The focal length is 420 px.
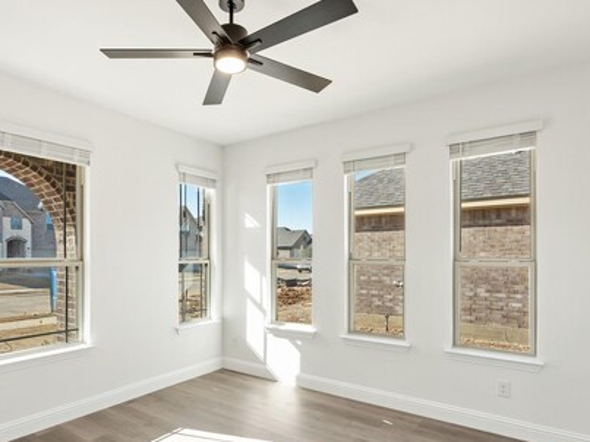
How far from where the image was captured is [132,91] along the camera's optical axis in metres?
3.44

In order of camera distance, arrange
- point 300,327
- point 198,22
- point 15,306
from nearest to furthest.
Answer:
1. point 198,22
2. point 15,306
3. point 300,327

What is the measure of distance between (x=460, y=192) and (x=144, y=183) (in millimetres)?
2882

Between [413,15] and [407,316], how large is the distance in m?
2.38

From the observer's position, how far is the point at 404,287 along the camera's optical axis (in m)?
3.84

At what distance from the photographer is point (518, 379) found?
329 centimetres

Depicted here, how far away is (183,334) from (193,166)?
73.6 inches

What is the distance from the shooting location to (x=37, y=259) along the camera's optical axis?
3.20 m

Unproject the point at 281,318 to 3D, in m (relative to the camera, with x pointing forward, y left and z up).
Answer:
(4.64, 0.16, -1.09)

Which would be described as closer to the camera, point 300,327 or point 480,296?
point 480,296

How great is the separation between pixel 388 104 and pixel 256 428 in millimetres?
2997

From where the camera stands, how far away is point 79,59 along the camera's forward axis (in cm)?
287

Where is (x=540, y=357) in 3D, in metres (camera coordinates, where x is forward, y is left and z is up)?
(3.23, -1.78, -1.01)

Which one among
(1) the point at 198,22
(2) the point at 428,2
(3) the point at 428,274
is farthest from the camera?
(3) the point at 428,274

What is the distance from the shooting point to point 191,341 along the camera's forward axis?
4524mm

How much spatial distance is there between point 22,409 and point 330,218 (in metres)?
3.13

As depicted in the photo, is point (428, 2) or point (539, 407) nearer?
point (428, 2)

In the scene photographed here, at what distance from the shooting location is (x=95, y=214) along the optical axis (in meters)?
3.59

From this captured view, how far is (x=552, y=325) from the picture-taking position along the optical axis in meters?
3.21

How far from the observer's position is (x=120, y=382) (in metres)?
3.71

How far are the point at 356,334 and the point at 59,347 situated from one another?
2695 millimetres

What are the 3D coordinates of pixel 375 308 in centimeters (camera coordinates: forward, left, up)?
(408, -75, -84)

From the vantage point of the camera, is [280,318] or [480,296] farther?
[280,318]
